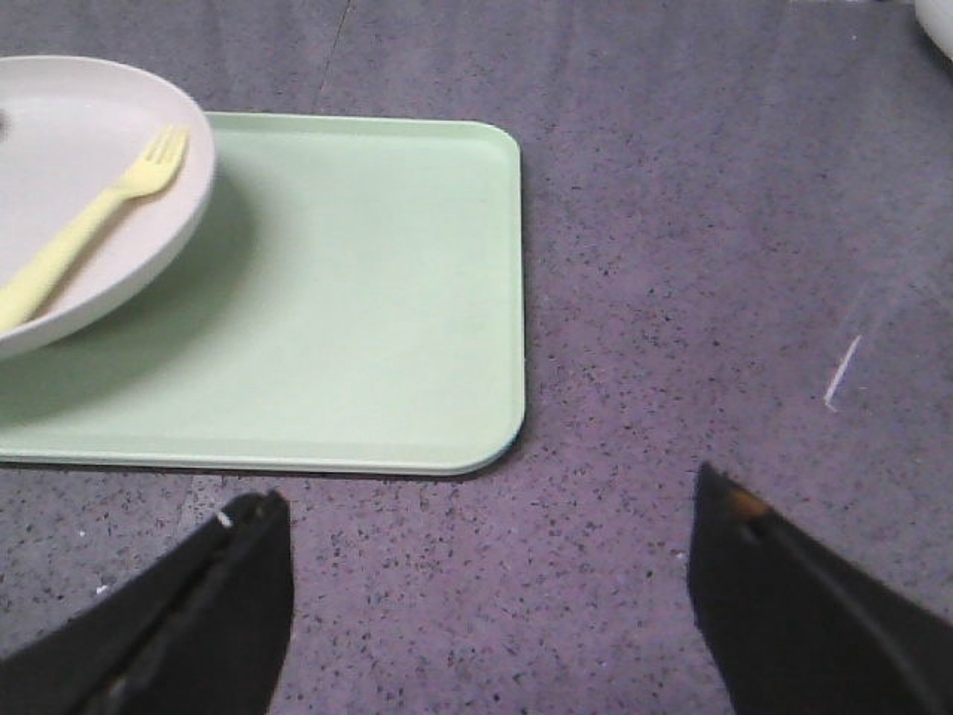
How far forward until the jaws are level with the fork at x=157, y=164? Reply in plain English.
To be level with the fork at x=157, y=164, the gripper must still advance 32.9 centimeters.

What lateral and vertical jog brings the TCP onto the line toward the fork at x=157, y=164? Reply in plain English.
To center the fork at x=157, y=164 on the tool axis, the gripper moves 18.5 centimeters left and 1.7 centimeters up.

